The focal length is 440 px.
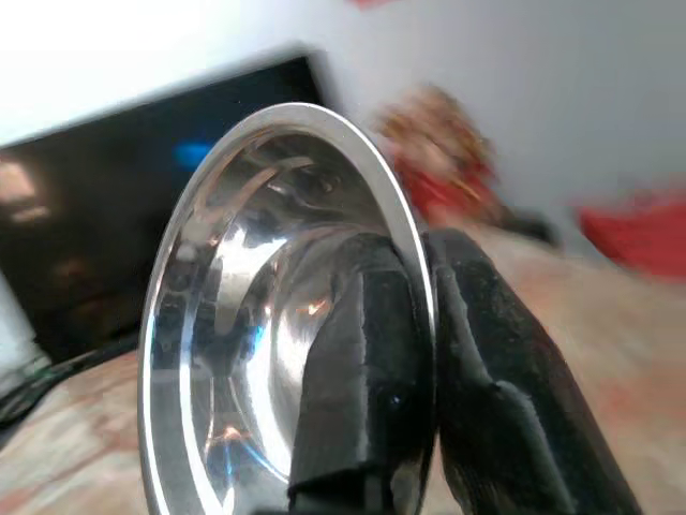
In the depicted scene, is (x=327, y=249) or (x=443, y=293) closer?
(x=443, y=293)

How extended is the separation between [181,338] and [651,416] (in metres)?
0.347

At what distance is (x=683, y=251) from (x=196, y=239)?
34.92 inches

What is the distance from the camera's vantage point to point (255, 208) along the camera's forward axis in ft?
0.561

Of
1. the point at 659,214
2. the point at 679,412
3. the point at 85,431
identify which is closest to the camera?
the point at 679,412

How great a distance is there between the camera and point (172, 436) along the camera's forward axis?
6.80 inches

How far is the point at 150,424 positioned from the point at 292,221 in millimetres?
100

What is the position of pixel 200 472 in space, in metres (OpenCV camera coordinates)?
(-0.055, 0.085, 0.165)

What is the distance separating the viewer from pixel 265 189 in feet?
0.536

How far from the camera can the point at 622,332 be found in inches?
16.88

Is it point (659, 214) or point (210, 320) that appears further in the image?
point (659, 214)

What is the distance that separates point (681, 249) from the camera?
0.770 metres

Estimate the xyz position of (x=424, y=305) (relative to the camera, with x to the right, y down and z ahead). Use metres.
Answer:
(0.013, 0.009, 0.072)

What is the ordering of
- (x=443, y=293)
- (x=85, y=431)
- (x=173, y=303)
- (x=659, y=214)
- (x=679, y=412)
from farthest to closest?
1. (x=659, y=214)
2. (x=85, y=431)
3. (x=679, y=412)
4. (x=173, y=303)
5. (x=443, y=293)

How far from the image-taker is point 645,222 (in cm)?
82.8

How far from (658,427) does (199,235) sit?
0.351 metres

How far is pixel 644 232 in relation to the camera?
81.8 cm

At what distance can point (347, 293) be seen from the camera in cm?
7.1

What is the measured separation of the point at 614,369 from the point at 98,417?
671mm

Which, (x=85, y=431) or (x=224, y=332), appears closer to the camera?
(x=224, y=332)

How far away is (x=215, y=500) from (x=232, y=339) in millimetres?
60

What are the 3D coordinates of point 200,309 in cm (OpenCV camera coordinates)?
(-6.2, 2.5, 18.8)

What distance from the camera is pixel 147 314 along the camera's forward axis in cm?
18.4
